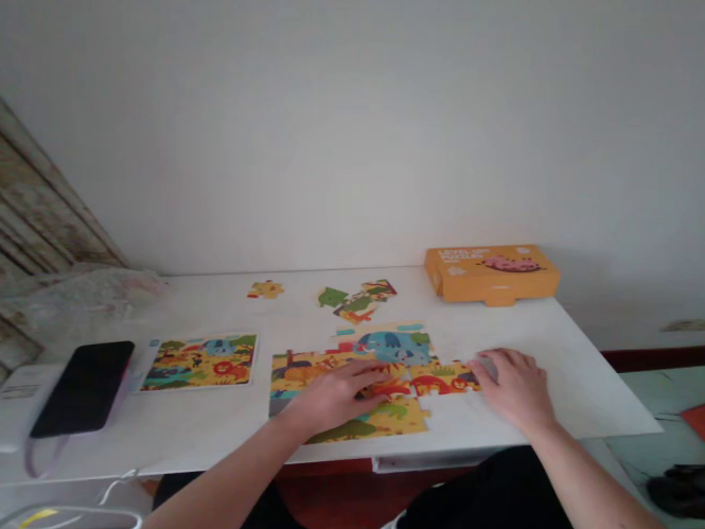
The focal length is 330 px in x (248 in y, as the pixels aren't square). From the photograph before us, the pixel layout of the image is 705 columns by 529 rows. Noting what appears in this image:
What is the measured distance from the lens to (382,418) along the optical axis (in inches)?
16.31

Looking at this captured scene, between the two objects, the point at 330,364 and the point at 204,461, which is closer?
the point at 204,461

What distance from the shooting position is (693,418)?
649mm

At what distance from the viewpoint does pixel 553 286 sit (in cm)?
61.8

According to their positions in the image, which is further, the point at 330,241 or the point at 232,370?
the point at 330,241

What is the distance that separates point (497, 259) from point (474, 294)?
112 millimetres

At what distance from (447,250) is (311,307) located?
12.42 inches

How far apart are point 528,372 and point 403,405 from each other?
184 millimetres

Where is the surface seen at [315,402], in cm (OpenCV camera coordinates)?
(-4.4, 22.1, 37.6)

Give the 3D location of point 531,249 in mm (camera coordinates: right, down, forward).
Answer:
(370, -38, 675)

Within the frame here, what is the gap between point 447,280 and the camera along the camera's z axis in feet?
1.980

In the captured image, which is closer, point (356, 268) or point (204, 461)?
point (204, 461)

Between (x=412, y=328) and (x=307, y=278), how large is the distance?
10.20 inches

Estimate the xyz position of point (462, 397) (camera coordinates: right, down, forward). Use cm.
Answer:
(15.9, 25.4, 44.2)

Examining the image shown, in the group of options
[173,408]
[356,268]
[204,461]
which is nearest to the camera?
[204,461]

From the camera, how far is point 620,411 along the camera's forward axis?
1.335 ft

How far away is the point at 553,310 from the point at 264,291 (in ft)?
1.825

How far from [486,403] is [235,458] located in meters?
0.329

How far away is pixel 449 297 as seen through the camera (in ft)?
1.970

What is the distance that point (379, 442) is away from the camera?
39.1cm

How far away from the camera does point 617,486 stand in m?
0.288

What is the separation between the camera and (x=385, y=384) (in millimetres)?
445

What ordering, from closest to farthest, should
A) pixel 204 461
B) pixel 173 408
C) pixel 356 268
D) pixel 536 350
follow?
pixel 204 461 < pixel 173 408 < pixel 536 350 < pixel 356 268
